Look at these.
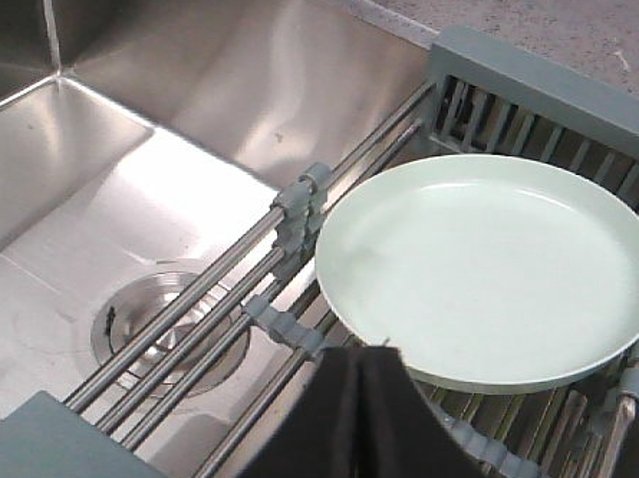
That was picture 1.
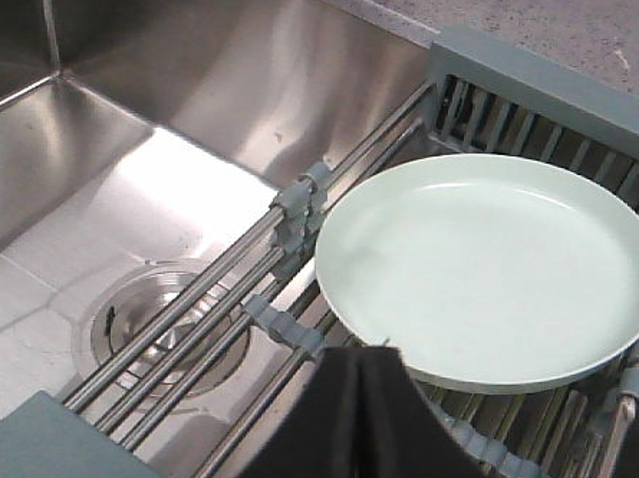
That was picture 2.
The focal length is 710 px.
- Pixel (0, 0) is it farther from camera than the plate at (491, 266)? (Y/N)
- Y.
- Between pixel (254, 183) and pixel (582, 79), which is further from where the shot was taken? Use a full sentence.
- Between pixel (582, 79) and pixel (254, 183), the one lying at greater depth is pixel (254, 183).
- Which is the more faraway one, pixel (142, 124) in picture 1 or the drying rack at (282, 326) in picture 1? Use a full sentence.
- For pixel (142, 124) in picture 1 versus the drying rack at (282, 326) in picture 1, the deeper object is pixel (142, 124) in picture 1.
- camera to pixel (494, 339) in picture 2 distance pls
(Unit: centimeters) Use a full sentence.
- Pixel (494, 339) in picture 2 has a depth from the camera of 33.3 cm.
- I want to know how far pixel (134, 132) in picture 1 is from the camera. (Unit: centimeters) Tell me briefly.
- The depth at pixel (134, 132) in picture 1 is 63.0 cm.
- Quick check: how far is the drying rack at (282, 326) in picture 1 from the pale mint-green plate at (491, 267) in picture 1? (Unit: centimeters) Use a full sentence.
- The distance separating the drying rack at (282, 326) in picture 1 and the pale mint-green plate at (491, 267) in picture 1 is roughly 12.0 cm.
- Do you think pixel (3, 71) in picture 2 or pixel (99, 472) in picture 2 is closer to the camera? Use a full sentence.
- Of pixel (3, 71) in picture 2 and pixel (99, 472) in picture 2, the lower depth value goes to pixel (99, 472) in picture 2.
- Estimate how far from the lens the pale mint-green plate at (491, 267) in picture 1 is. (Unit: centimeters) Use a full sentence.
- The camera is separated from the pale mint-green plate at (491, 267) in picture 1 by 37.7 cm.
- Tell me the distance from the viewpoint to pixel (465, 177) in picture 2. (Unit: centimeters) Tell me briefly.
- The depth of pixel (465, 177) in picture 2 is 42.1 cm.
